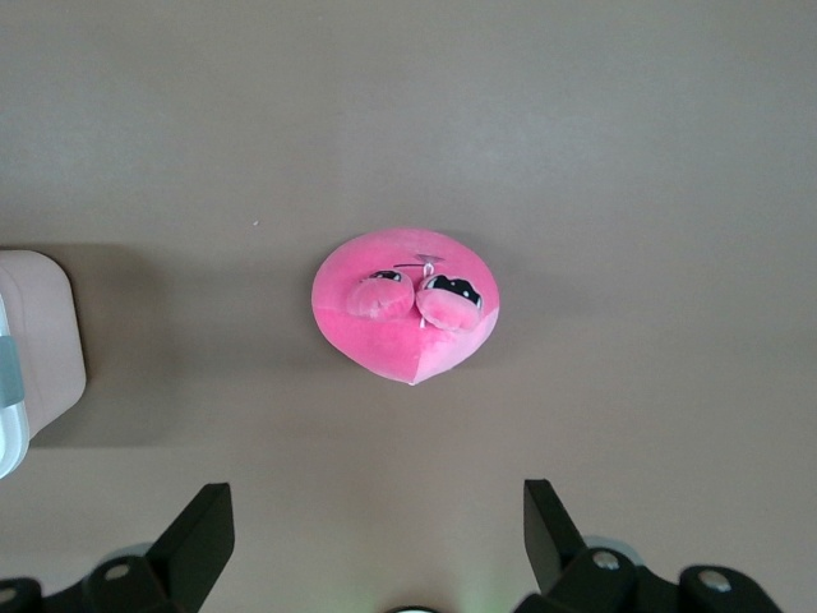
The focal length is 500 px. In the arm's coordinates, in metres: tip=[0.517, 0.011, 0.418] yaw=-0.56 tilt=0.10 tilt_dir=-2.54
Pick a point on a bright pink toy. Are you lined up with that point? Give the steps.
Bright pink toy: pixel (404, 299)
Where the gripper would land: (407, 315)
Offset right in the picture: about -0.002 m
Offset up in the picture: about 0.019 m
Picture right, in the arm's axes = (cos(yaw), sin(yaw)) = (cos(-0.56), sin(-0.56)) = (0.847, -0.531)
Picture up, in the arm's axes = (-sin(yaw), cos(yaw)) = (0.531, 0.847)
Move = offset right * picture right + offset up * picture up = -0.002 * (0.847, -0.531) + 0.019 * (0.531, 0.847) = (0.008, 0.017) m
Goal = tip + move = (0.517, 0.011) + (0.008, 0.017) = (0.525, 0.028) m
Distance to move = sqrt(0.008^2 + 0.017^2) = 0.019 m
Lined up (within 0.02 m)? 0.019 < 0.02, so yes
